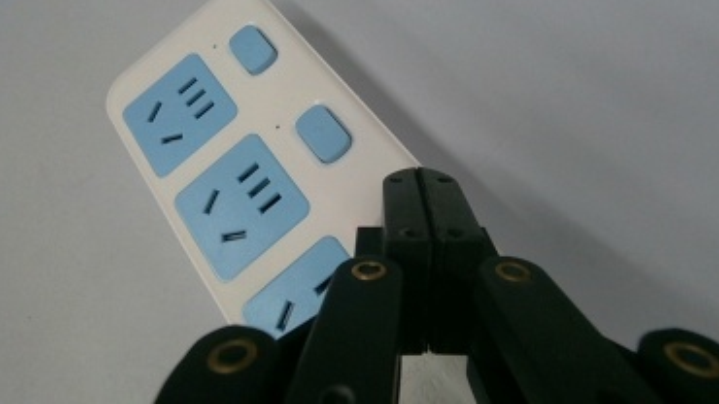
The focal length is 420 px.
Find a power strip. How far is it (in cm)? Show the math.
Position in the image: (224, 171)
Opposite edges: (175, 232), (341, 80)
Size in pixels = √((341 − 175)² + (232 − 80)²) = 225 px
Real size ≈ 6.9 cm
Depth = focal length × real size / size in pixels = 420 × 6.9 / 225 = 12.9 cm
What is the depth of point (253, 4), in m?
0.147
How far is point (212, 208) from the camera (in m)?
0.128
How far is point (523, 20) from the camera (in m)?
0.152
